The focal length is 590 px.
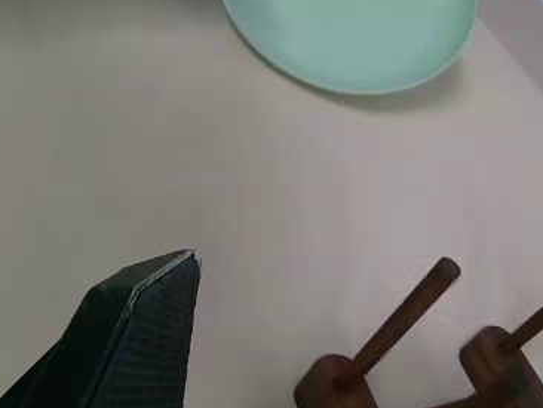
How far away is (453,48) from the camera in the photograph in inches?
17.01

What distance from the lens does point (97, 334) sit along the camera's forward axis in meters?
0.071

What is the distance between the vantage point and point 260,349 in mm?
255

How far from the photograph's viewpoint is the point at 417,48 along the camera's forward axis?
0.441 m

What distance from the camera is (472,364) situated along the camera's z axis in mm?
278

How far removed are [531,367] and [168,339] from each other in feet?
0.797

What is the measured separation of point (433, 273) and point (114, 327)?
13.1 centimetres

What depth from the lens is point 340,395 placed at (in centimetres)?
23.0

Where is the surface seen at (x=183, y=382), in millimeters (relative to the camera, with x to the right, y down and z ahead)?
(-14, 28, 92)

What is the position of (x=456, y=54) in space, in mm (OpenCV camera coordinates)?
(135, -109, 423)

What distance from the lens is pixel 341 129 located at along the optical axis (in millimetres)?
384

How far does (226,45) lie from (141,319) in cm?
34.8

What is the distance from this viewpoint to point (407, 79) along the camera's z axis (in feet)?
1.396

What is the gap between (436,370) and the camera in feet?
0.912

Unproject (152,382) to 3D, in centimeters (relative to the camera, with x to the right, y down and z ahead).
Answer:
(-1.6, 2.4, 7.9)
